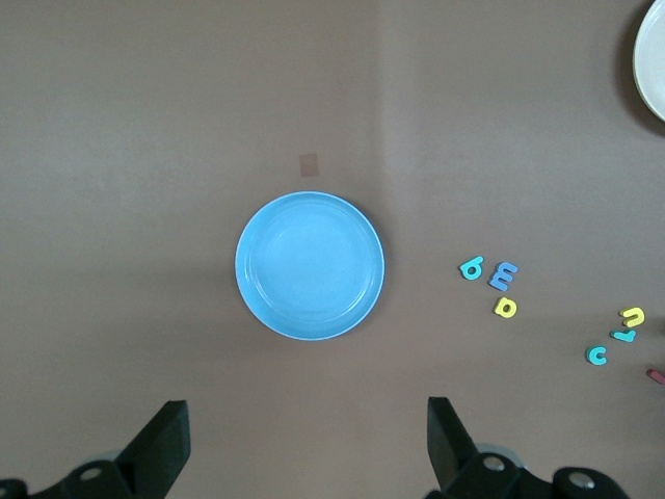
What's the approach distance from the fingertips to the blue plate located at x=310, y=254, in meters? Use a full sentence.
The along-axis distance from the fingertips to the blue plate located at x=310, y=254 works out to 0.387 m.
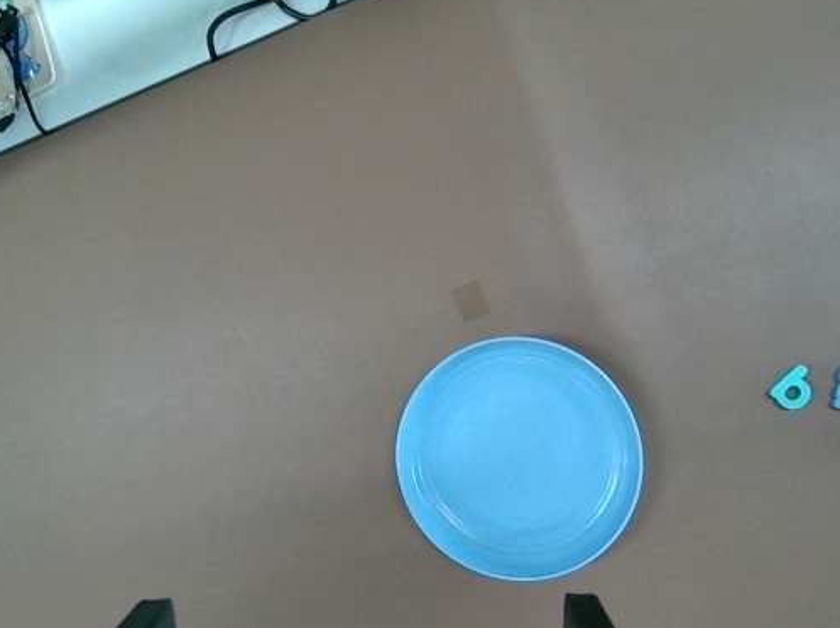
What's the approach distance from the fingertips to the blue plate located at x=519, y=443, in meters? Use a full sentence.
The along-axis distance from the fingertips to the blue plate located at x=519, y=443 works out to 0.378 m.
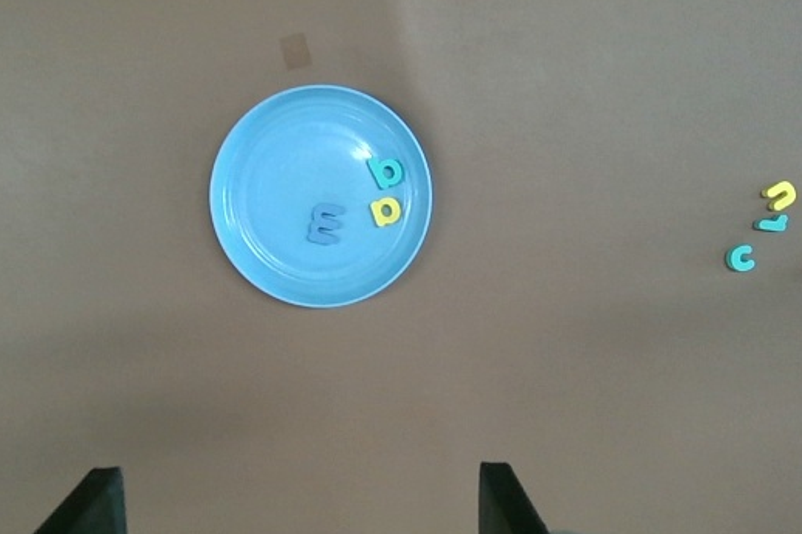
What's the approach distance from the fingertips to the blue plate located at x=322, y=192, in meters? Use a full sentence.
The along-axis distance from the fingertips to the blue plate located at x=322, y=192 works out to 0.397 m.
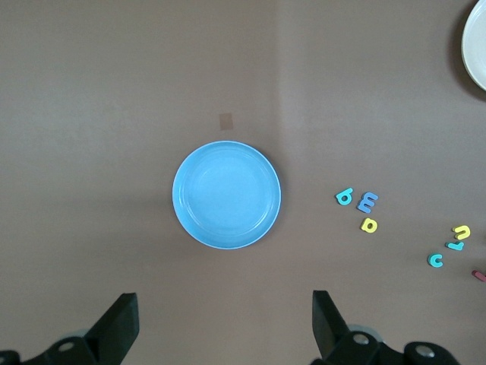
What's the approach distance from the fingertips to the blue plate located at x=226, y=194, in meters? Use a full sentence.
The along-axis distance from the fingertips to the blue plate located at x=226, y=194 works out to 0.390 m.
